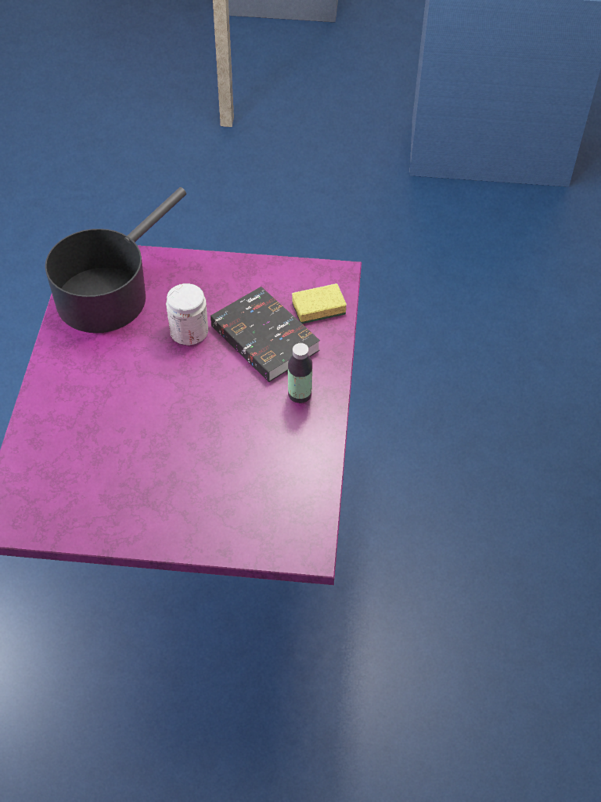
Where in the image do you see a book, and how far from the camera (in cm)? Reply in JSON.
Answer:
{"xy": [263, 332], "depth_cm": 222.5}

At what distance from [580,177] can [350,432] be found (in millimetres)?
1360

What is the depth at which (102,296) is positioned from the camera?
2.177m

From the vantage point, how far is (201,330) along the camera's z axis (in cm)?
222.1

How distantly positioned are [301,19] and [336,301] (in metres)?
2.323

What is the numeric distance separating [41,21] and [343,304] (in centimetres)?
256.0

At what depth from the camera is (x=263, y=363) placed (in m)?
2.175

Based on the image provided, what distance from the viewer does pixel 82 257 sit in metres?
2.339

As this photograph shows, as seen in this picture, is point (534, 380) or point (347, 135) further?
point (347, 135)

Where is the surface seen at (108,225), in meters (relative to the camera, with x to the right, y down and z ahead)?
(-0.627, -0.573, 3.491)

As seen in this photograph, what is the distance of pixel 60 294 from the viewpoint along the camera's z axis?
219.7 cm

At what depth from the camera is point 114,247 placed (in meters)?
2.324

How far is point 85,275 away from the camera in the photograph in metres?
2.362

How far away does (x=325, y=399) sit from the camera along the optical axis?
7.084 ft

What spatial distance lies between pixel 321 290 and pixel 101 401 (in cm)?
52.8

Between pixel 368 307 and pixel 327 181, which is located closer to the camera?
pixel 368 307

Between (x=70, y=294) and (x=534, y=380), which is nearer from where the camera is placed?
(x=70, y=294)

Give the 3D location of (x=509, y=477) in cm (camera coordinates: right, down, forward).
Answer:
(56.5, 20.7, 289.8)

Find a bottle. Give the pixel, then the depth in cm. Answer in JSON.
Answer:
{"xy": [300, 374], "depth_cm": 208.2}
